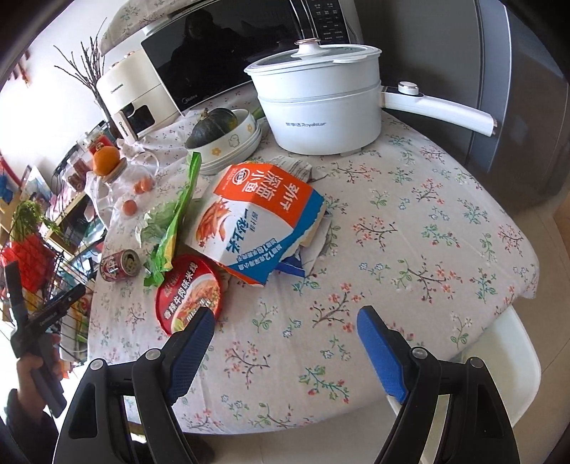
[request] I'd like the distance from the camera to the surface at (302, 185). Measure in inches.
[reply] 9.6 inches
[request] I'd like the distance from the camera to the surface at (287, 213). Measure in inches.
[reply] 9.3 inches
[request] I'd like the distance from the camera to the surface at (327, 76). Measure in inches.
[reply] 8.7 inches
[request] I'd like the distance from the camera to the surface at (159, 141). Measure in inches.
[reply] 19.7 inches
[request] I'd like the distance from the camera to the surface at (236, 104). Measure in inches.
[reply] 18.2 inches
[request] I'd like the distance from the camera to the surface at (434, 123). Measure in inches.
[reply] 15.8 inches
